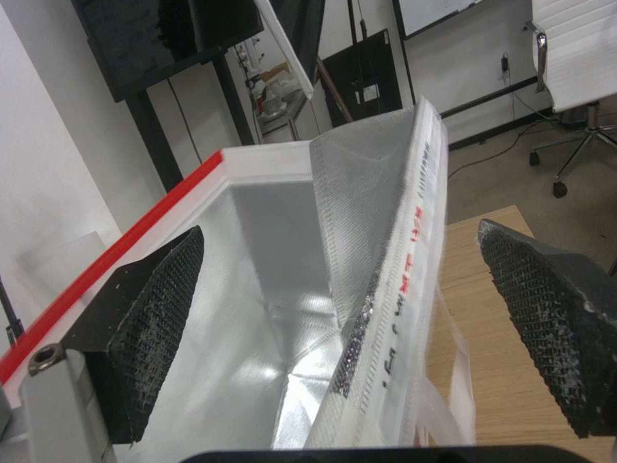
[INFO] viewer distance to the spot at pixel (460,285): 48.3cm
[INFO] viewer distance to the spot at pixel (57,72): 72.1cm
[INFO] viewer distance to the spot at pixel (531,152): 211.4cm
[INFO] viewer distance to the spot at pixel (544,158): 203.9cm
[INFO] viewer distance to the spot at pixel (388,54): 238.4cm
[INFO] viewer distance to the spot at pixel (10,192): 73.1cm
